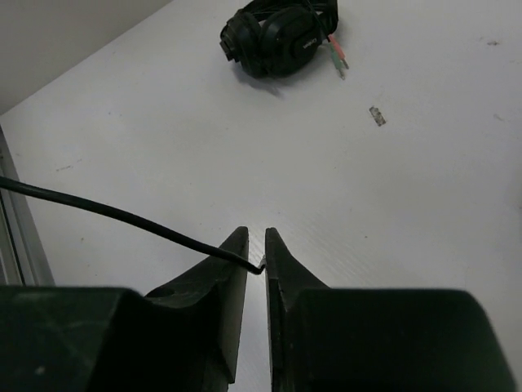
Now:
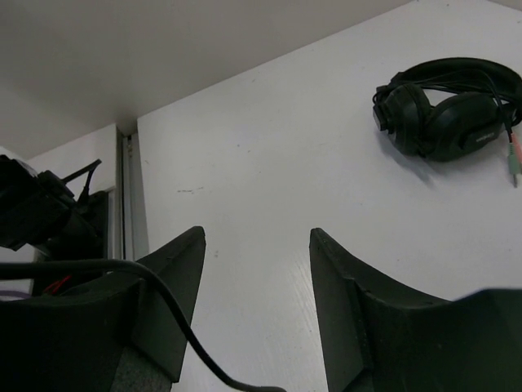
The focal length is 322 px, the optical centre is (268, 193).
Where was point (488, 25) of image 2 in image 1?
out of view
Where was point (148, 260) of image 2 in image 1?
on the gripper
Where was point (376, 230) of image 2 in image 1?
[241, 145]
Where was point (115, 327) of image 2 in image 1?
on the gripper
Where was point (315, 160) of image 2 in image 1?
[182, 105]
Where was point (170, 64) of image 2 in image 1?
[14, 50]
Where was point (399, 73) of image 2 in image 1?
[239, 10]
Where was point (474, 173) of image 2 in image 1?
[313, 78]
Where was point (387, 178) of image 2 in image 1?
[245, 101]
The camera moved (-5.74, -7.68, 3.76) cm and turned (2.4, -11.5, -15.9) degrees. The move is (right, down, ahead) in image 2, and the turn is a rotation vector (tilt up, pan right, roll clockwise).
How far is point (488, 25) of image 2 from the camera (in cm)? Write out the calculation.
Same point in image 1: out of view, so can't triangulate
Depth by eye ~ 53.4 cm
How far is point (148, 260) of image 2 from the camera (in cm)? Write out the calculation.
Same point in image 1: it moves with the camera, so can't triangulate
Depth by eye ~ 10.0 cm
